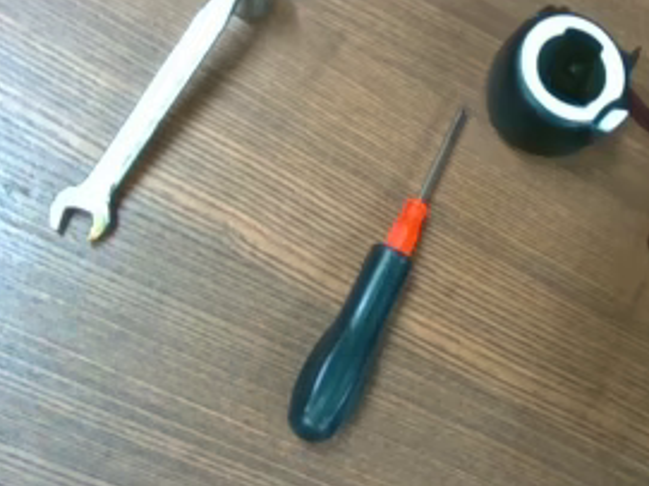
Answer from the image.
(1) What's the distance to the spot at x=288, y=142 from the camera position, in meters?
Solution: 0.31
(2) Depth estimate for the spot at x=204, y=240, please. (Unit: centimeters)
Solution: 30
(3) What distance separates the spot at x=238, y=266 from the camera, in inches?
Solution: 12
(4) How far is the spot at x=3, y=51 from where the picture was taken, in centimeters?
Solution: 31
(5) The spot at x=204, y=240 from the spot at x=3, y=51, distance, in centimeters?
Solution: 10
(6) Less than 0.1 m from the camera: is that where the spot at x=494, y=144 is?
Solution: No
